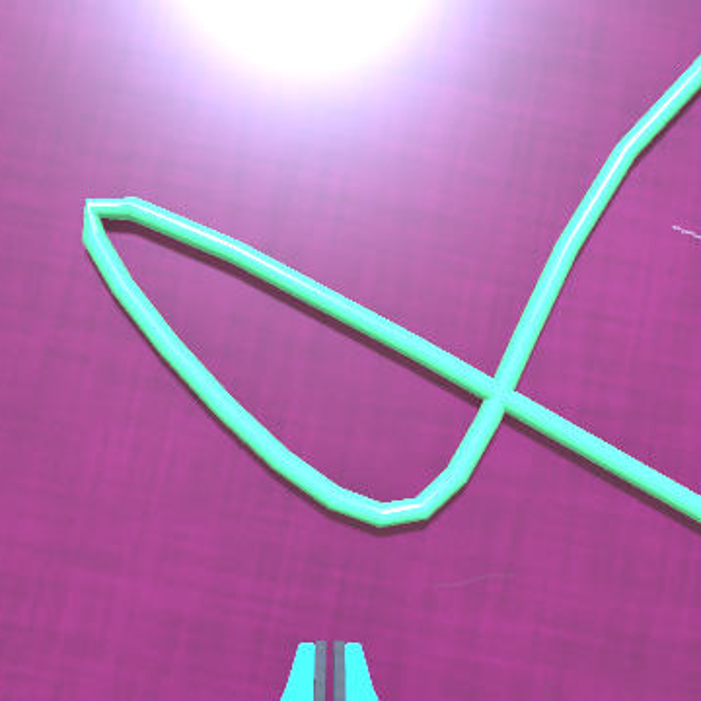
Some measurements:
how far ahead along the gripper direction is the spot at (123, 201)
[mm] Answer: 22 millimetres
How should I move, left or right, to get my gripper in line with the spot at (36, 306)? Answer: Left
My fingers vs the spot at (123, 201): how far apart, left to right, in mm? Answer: Left by 27 millimetres
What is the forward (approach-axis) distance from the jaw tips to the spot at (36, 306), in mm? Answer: 19 millimetres
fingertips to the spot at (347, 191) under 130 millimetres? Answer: Yes
